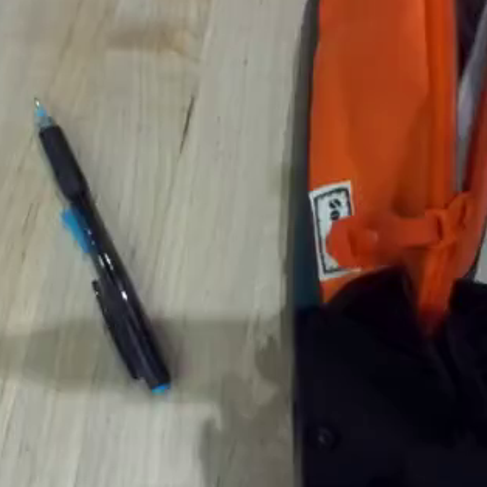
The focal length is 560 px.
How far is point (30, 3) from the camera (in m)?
0.28
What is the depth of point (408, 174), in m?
0.19
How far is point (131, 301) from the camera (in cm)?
24.3
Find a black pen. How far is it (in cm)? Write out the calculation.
Pixel: (127, 324)
Opposite edges: (34, 107), (157, 393)
Size in pixels = sqrt((157 - 34)^2 + (393 - 107)^2) = 311 px
Physical size ≈ 14.5 cm
Distance = focal length * physical size / size in pixels = 560 * 14.5 / 311 = 26.1 cm
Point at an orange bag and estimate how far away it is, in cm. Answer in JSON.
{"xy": [397, 216], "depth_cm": 19.1}
